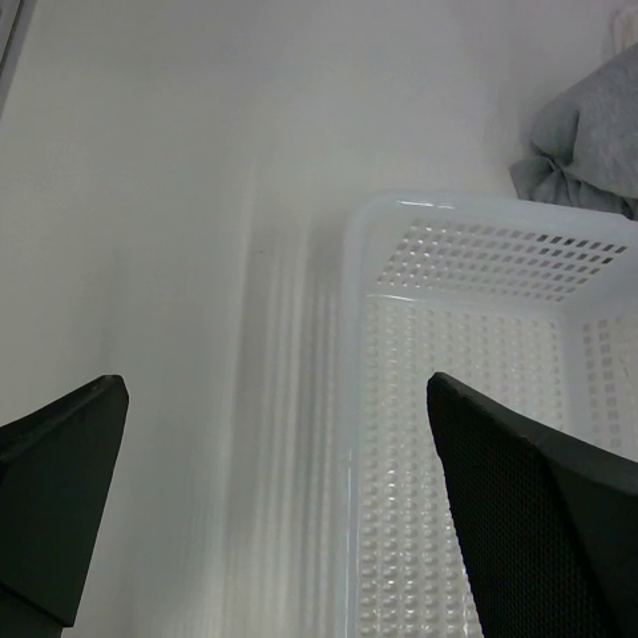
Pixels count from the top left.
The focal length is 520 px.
- If the picture stays fixed, which way must the frame move to put the white basket at <549, 306> in the centre, right or left?
= right
- Moving the grey garment at <609, 140> which way, right or left, would make it more off-centre in the picture?
= right
- Would lifting the white basket at <549, 306> straight up in the picture leave it on the left side of the image?
= no
